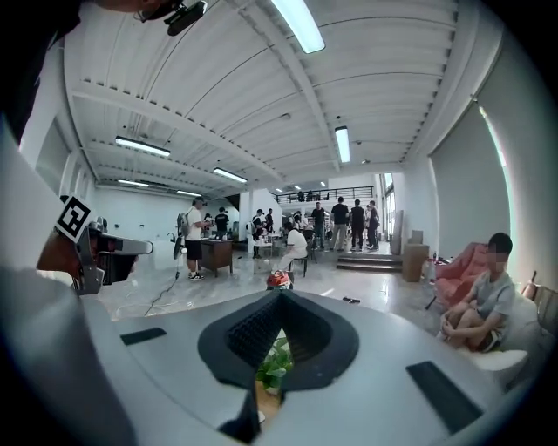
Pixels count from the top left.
depth of the spot at (194, 227)
Round it. Don't use digits.
Two hundred twenty centimetres.
Can you measure the spot at (212, 258) to the spot at (311, 145)? Round it. Don't use digits.
Three hundred twenty-one centimetres.
How far does the spot at (311, 145) lie from the point of view of this shot? Round it. Don't use digits.
Two hundred sixty-one centimetres.
From the camera, how far is the spot at (212, 258)? Round it. Don't use digits.
Two hundred forty-eight centimetres.
The spot at (400, 200) is how far from the camera? Round it. Don't use digits.
Three hundred twenty-two centimetres.
camera to the spot at (180, 200) distance pls
Round it. Don't use digits.
Four hundred ninety-eight centimetres.
What's the spatial distance between the spot at (180, 200) and the spot at (380, 279)? Round it. Don't use digits.
Seven hundred thirty-eight centimetres.
